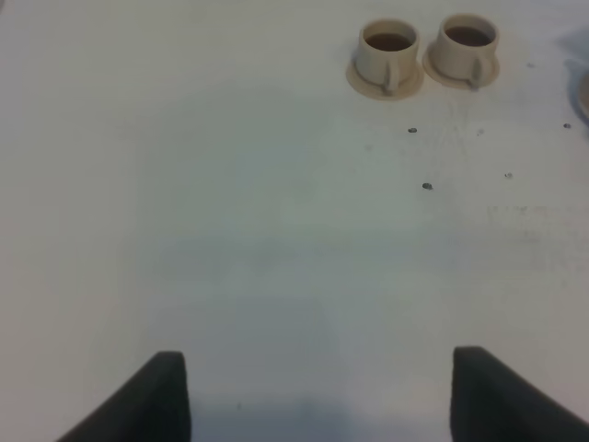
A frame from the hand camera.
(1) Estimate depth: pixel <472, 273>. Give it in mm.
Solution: 340
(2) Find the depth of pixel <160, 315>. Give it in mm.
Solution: 316
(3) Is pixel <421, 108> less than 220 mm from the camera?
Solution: No.
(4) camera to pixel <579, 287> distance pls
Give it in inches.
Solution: 13.3
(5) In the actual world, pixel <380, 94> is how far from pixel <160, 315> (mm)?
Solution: 233
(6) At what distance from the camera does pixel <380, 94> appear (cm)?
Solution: 42.7
